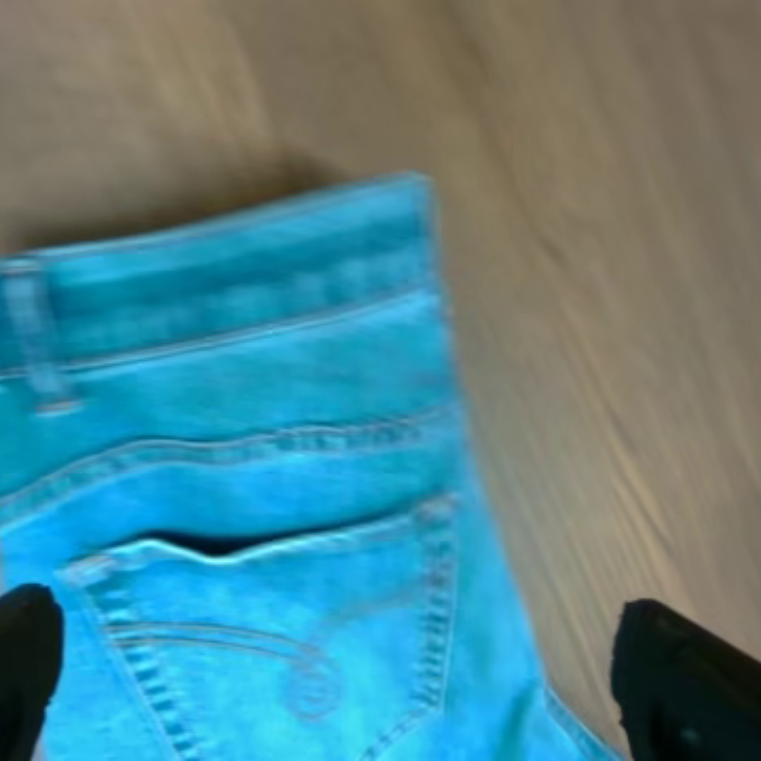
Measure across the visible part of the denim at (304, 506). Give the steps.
Real size: about 21.1 cm
Edges: (3, 569), (475, 472)
Apparent size = sqrt((475 - 3)^2 + (569 - 472)^2) = 482 px
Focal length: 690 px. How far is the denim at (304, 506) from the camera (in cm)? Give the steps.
Depth = focal length * real size / apparent size = 690 * 21.1 / 482 = 30.2 cm
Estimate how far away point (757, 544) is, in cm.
43.0
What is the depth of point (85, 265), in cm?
26.5
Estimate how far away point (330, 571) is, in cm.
30.7
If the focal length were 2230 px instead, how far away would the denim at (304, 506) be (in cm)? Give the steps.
Depth = focal length * real size / apparent size = 2230 * 21.1 / 482 = 97.6 cm
